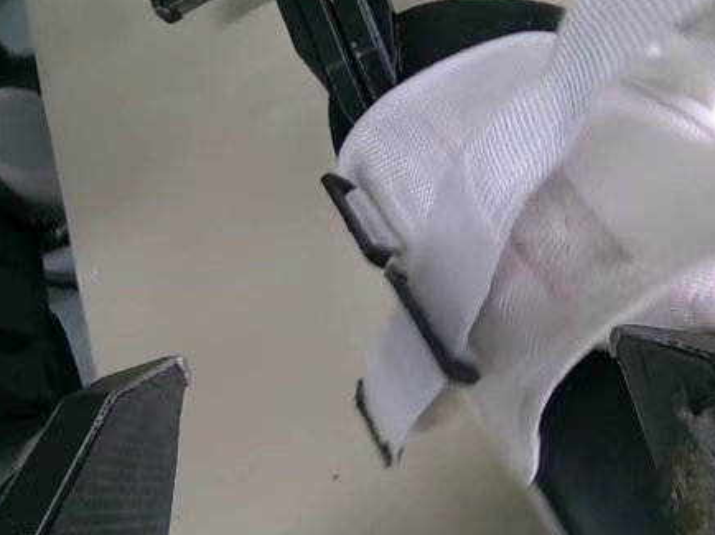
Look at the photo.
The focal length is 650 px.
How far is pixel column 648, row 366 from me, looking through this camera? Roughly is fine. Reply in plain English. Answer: The distance between the lens and pixel column 648, row 366 is 91 mm.
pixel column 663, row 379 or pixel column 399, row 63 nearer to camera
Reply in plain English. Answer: Out of pixel column 663, row 379 and pixel column 399, row 63, closest to the camera is pixel column 663, row 379.
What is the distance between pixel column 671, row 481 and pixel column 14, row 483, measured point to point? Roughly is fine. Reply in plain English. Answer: The 3D distance between pixel column 671, row 481 and pixel column 14, row 483 comes to 81 mm.
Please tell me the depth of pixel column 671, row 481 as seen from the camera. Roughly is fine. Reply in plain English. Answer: From the viewpoint of this photo, pixel column 671, row 481 is 83 mm away.
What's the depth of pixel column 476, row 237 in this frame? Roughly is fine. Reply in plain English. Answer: From where the picture was taken, pixel column 476, row 237 is about 113 mm away.
